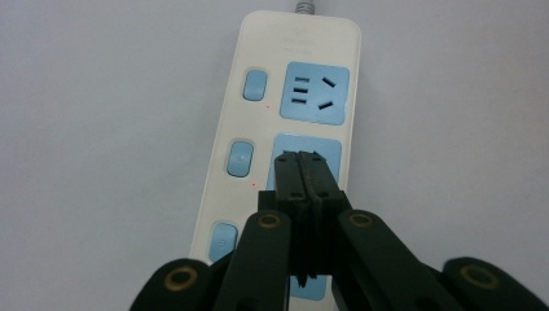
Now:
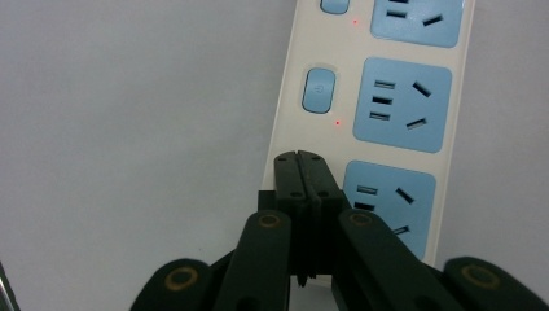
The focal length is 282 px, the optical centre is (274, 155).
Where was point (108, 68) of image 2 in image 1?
[80, 138]
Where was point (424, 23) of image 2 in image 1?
[319, 108]
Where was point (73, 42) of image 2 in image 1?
[53, 118]
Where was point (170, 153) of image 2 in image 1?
[126, 210]
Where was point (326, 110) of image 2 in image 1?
[246, 174]
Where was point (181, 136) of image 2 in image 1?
[137, 195]
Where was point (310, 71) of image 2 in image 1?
[233, 144]
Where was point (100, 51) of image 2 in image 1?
[75, 125]
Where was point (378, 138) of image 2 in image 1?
hidden
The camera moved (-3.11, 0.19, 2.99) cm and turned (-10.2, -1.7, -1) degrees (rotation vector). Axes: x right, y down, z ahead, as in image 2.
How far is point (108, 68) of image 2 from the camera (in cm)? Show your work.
Same point in image 1: (80, 138)
Lens distortion: small
Without the rotation = (80, 138) rotated by (10.2, 1.7, 1) degrees = (88, 84)
Shift in x = 88 - 108 = -20 px
Pixels from centre = 88 - 274 = -186 px
Depth = (focal length · move right - pixels from centre · move ahead) / shift = (282 · (-3.11) - (-186) · 2.99) / (-20) = (-877.02 - (-556.14)) / (-20) = -320.88 / (-20) = 16.0 cm
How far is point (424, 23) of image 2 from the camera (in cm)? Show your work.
Same point in image 1: (319, 108)
Lens distortion: small
Without the rotation = (319, 108) rotated by (10.2, 1.7, 1) degrees = (331, 55)
Shift in x = 331 - 424 = -93 px
Pixels from centre = 331 - 274 = 57 px
Depth = (focal length · move right - pixels from centre · move ahead) / shift = (282 · (-3.11) - 57 · 2.99) / (-93) = (-877.02 - 170.43) / (-93) = -1047.45 / (-93) = 11.3 cm
